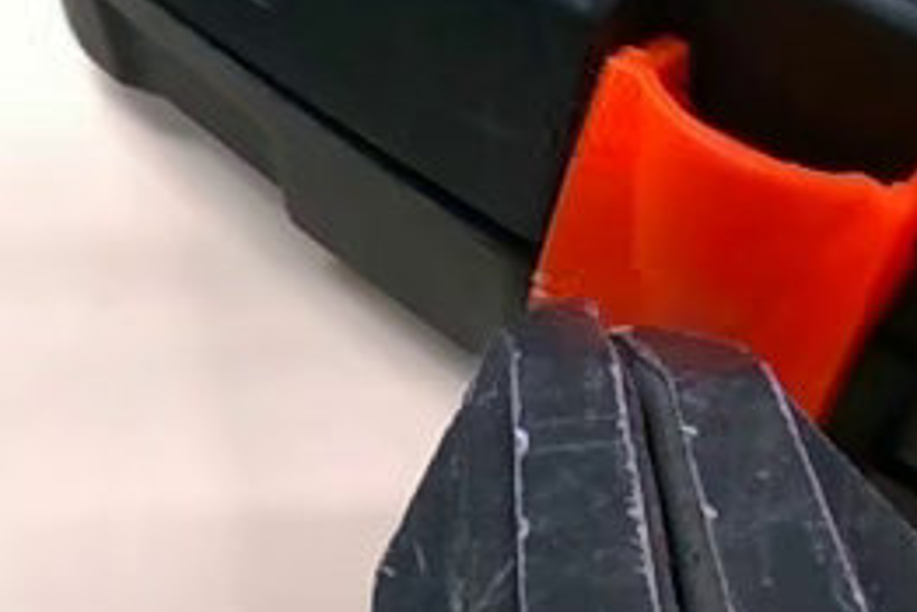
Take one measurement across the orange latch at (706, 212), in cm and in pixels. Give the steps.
True size ~ 2.8 cm
Edges: (571, 156), (897, 292)
Size in the image = sqrt((897 - 571)**2 + (292 - 156)**2) = 353 px
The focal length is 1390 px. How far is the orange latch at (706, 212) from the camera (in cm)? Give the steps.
Distance = focal length * true size / size in the image = 1390 * 2.8 / 353 = 11.0 cm
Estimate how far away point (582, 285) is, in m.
0.115
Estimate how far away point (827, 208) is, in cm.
10.2
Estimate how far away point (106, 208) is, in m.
0.174
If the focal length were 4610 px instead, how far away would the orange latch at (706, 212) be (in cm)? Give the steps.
Distance = focal length * true size / size in the image = 4610 * 2.8 / 353 = 36.6 cm
